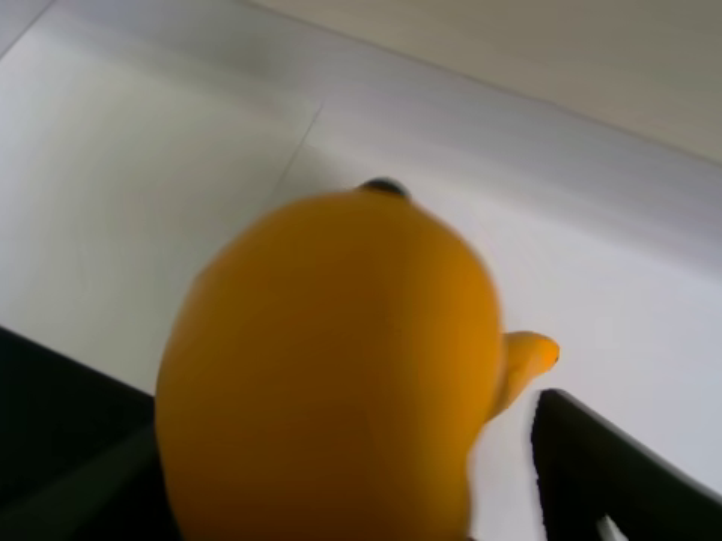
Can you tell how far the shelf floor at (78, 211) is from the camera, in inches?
8.4 in.
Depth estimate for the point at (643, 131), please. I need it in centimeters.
23.6 cm.
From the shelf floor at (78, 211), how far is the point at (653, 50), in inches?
10.0 in.
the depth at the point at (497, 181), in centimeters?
22.7 cm.
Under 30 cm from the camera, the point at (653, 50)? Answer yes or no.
Yes.
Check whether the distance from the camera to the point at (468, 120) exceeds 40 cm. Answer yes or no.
No.
